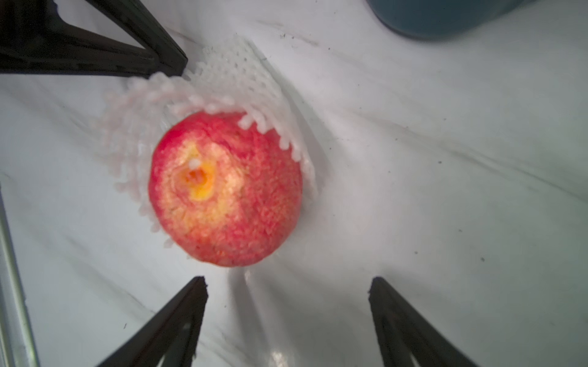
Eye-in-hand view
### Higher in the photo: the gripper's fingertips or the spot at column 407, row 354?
In the photo, the gripper's fingertips appear higher than the spot at column 407, row 354.

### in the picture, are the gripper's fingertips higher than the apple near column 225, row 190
No.

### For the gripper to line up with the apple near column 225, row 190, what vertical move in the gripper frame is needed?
Estimate: 49 millimeters up.

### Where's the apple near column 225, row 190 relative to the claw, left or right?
Left!

